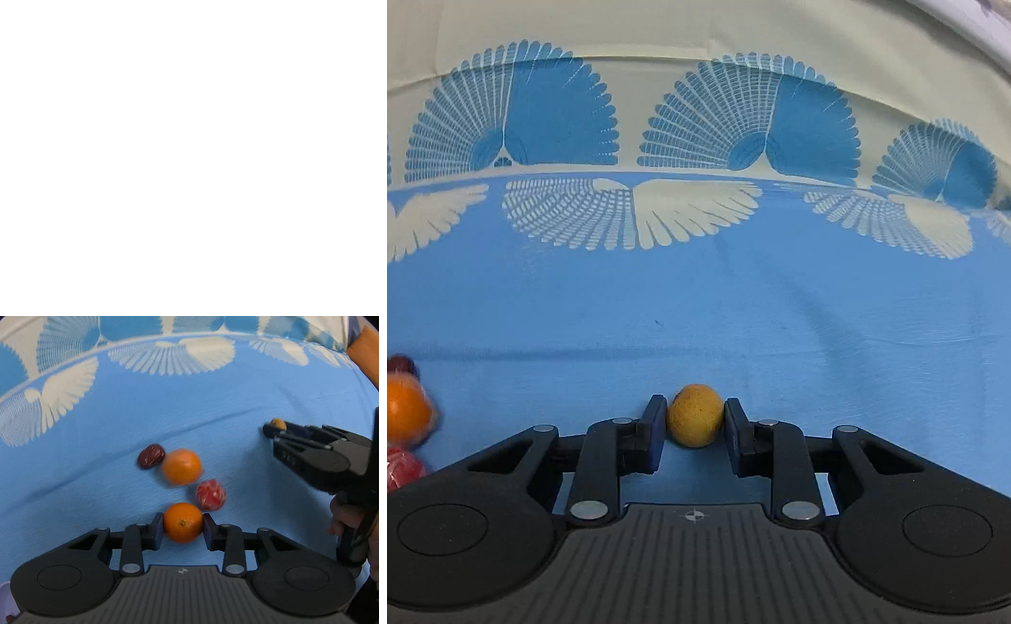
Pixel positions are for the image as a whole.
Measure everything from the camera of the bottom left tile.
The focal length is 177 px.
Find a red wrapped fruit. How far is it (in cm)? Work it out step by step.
Pixel: (211, 495)
Edges: (203, 481), (218, 509)
Span in pixels = √((218 − 203)² + (509 − 481)²) = 32 px
True span ≈ 2.9 cm
Depth = focal length × true span / span in pixels = 177 × 2.9 / 32 = 16.0 cm
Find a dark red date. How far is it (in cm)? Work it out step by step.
Pixel: (151, 456)
Edges: (138, 466), (163, 448)
Span in pixels = √((163 − 138)² + (466 − 448)²) = 31 px
True span ≈ 3.2 cm
Depth = focal length × true span / span in pixels = 177 × 3.2 / 31 = 18.3 cm
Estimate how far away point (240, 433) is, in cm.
20.8
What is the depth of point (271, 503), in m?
0.173
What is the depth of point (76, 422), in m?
0.209
